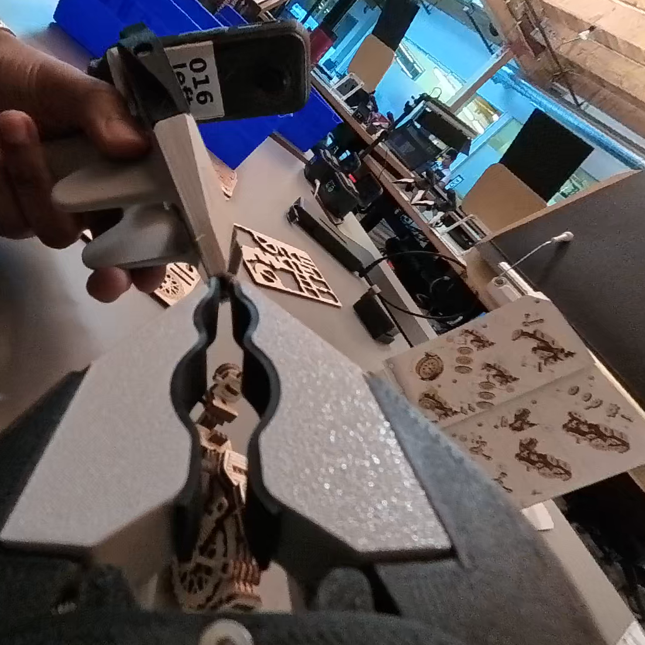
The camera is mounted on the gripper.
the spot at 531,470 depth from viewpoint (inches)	17.9
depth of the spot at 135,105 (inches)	7.0
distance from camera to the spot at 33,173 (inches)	6.8
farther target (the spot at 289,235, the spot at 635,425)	spot at 289,235
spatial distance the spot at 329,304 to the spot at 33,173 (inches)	15.6
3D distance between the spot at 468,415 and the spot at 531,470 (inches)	2.6
